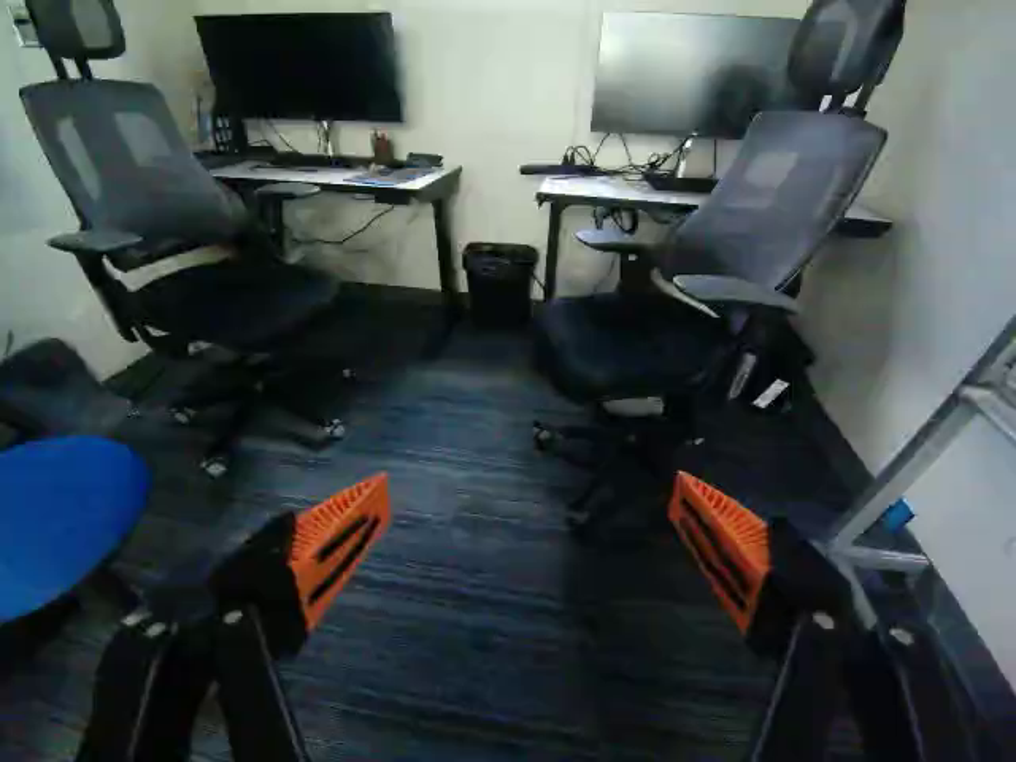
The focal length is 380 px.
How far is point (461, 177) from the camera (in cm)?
187.6
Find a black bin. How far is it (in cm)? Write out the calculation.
Position in the image: (499, 269)
Edges: (500, 243), (500, 327)
Size in pixels = 327 - 243 = 84 px
Real size ≈ 43.5 cm
Depth = focal length × real size / size in pixels = 380 × 43.5 / 84 = 196.8 cm
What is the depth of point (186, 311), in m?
1.078
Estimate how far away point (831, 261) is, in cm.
156.3
